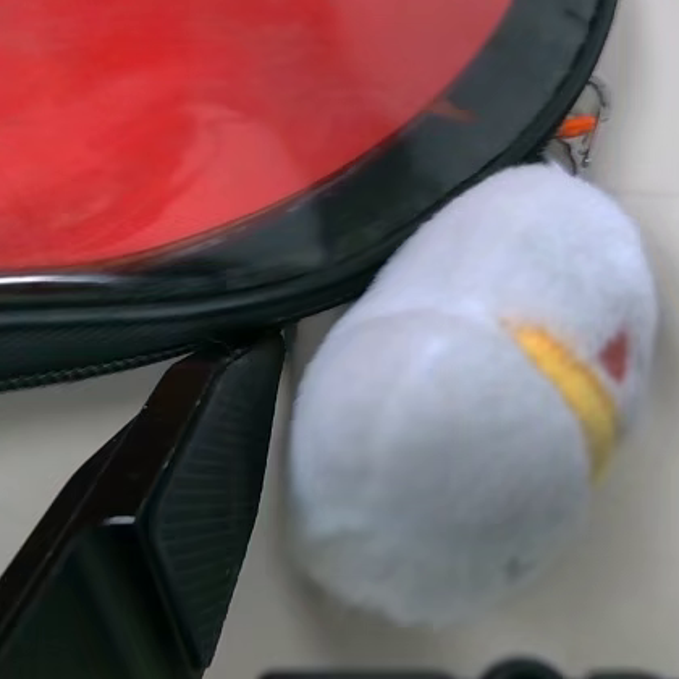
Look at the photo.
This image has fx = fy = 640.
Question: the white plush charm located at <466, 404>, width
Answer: About 3.9 centimetres, judging by the image.

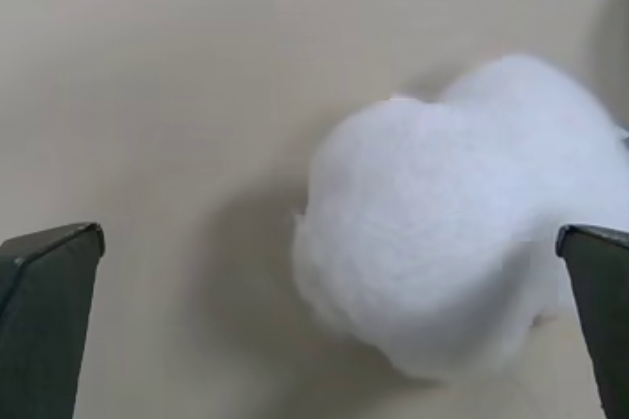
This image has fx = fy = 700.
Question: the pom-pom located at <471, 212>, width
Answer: About 6.4 centimetres, judging by the image.

